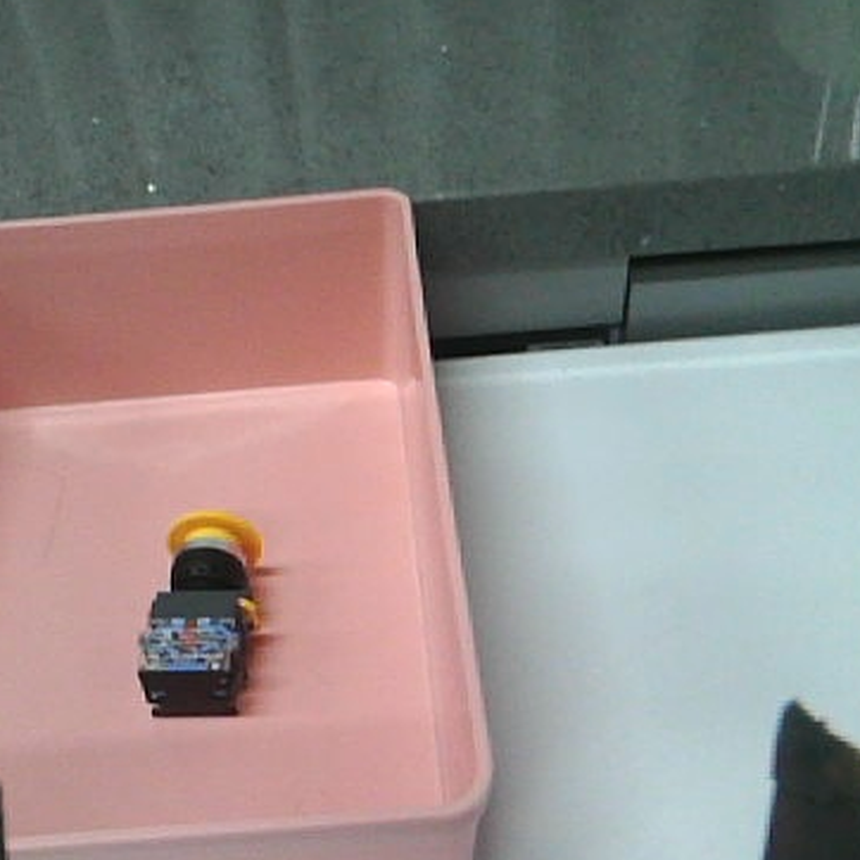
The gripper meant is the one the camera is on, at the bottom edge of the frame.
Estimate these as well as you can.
Distance from the claw tips to the button is estimated at 330 mm.
Centering the tool tip on the pink bin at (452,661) calls for a sideways translation of 26 mm to the right.
Counting only the direction the gripper points, the pink bin is ahead of the jaw tips by 220 mm.
